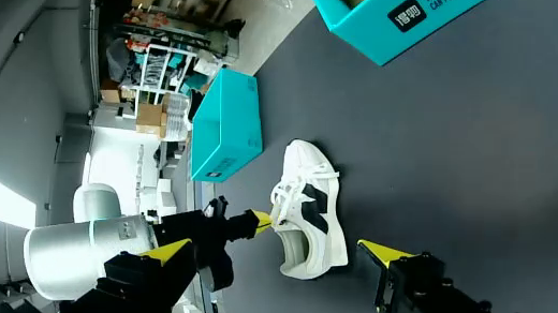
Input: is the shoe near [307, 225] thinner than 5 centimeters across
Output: No
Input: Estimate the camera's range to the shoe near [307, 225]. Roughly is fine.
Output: 38 centimeters
